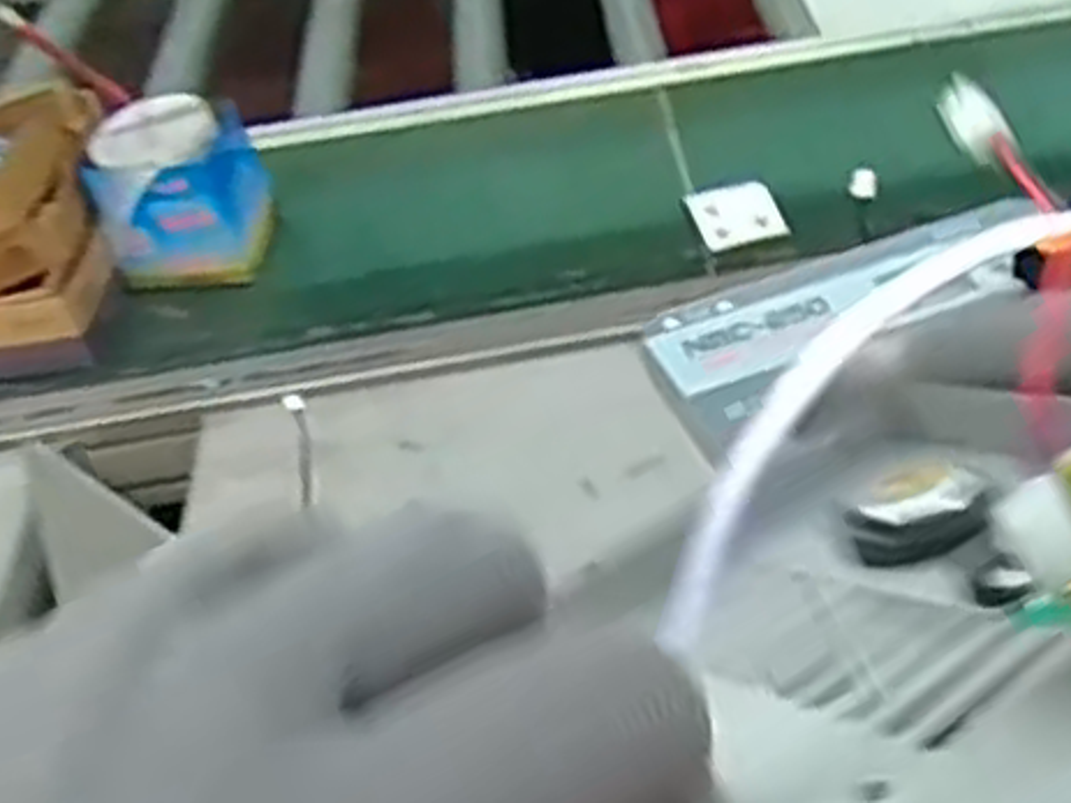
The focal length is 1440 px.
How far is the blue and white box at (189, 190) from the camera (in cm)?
105.4
